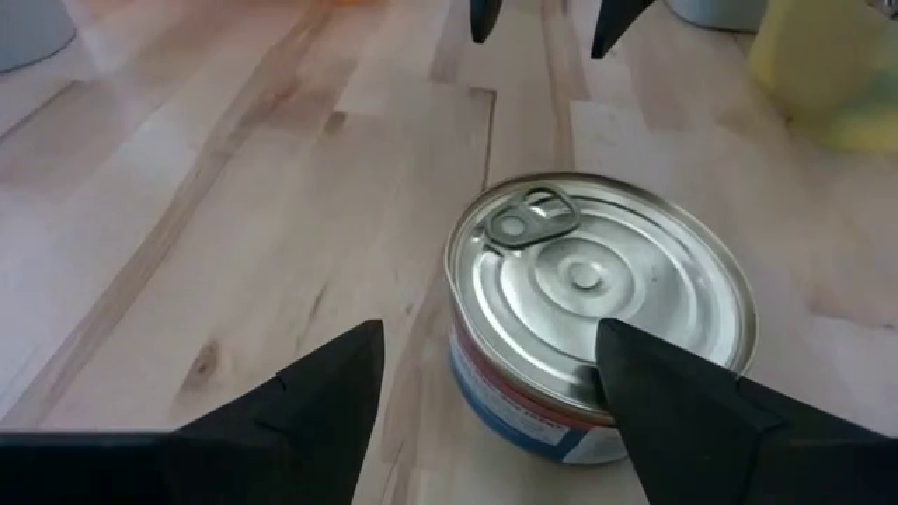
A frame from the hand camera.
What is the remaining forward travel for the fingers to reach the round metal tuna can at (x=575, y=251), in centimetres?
Close to 2.9 cm.

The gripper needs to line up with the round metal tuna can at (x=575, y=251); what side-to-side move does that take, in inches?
1.0 in right, approximately.

